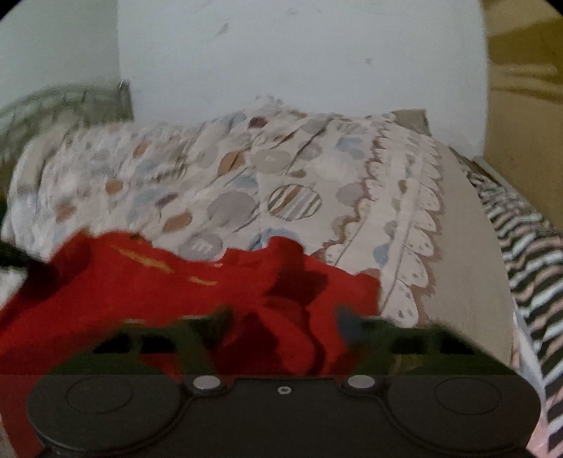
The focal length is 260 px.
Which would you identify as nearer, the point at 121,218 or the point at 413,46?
the point at 121,218

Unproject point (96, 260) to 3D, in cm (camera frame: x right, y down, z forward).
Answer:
(-23.5, 2.2, 26.5)

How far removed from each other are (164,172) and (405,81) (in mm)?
1127

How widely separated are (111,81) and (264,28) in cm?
121.5

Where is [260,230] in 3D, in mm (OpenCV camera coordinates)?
(-32, -16, 344)

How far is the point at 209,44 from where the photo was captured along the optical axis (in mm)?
1161

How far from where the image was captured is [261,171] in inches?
17.34

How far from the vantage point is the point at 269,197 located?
0.392 metres

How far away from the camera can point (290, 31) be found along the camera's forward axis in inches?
40.04

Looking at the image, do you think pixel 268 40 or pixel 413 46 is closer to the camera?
pixel 413 46

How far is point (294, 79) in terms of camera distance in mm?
1164

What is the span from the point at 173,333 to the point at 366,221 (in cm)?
28.9

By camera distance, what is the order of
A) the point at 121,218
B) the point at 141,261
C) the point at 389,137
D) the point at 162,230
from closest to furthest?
1. the point at 141,261
2. the point at 162,230
3. the point at 121,218
4. the point at 389,137

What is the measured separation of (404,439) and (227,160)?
1.638 feet

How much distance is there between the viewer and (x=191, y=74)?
130.6 centimetres

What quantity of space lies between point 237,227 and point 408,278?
224 mm

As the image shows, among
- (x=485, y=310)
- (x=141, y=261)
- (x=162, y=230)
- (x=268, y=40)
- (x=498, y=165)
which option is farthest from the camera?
(x=268, y=40)

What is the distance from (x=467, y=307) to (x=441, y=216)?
0.500 ft

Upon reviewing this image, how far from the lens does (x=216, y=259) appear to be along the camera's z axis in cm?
30.4

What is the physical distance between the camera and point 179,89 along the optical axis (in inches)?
54.44

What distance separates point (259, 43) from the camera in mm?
1097

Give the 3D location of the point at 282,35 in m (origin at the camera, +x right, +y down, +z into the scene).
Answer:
(-0.017, -1.060, 1.041)

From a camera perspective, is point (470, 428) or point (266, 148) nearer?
point (470, 428)
